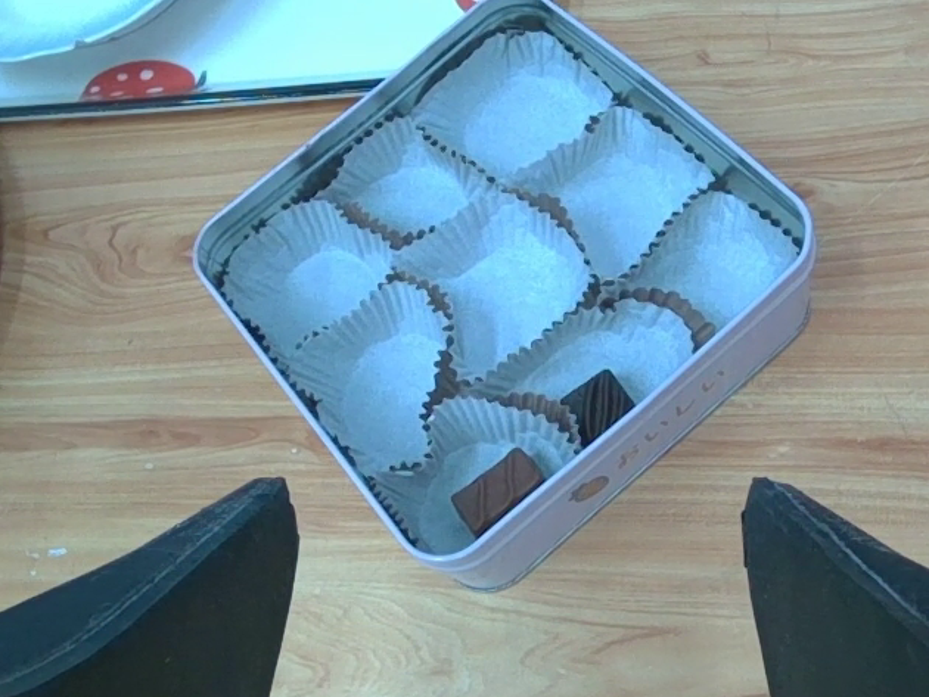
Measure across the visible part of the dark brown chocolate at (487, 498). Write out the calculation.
Physical span ≈ 3.4 cm
Opposite edges: (461, 519), (534, 462)
Span in the image = √((534 − 461)² + (519 − 462)²) = 93 px
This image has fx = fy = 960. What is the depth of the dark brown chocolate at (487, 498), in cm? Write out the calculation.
Distance from the camera = focal length × physical span ÷ span in the image = 960 × 3.4 ÷ 93 = 35.1 cm
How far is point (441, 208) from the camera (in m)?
0.409
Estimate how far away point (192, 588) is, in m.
0.107
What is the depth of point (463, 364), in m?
0.372
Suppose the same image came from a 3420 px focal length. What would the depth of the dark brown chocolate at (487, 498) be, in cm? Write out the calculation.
Distance from the camera = focal length × physical span ÷ span in the image = 3420 × 3.4 ÷ 93 = 125.0 cm
